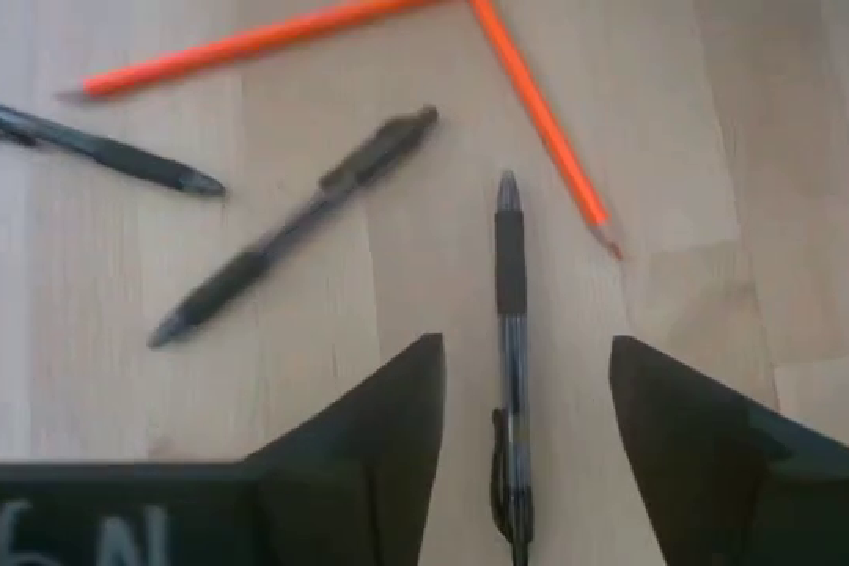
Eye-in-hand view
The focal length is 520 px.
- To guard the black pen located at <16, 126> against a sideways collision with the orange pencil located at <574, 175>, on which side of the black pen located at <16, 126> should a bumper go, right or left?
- Right
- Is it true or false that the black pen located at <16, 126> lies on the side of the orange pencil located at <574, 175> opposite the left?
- False
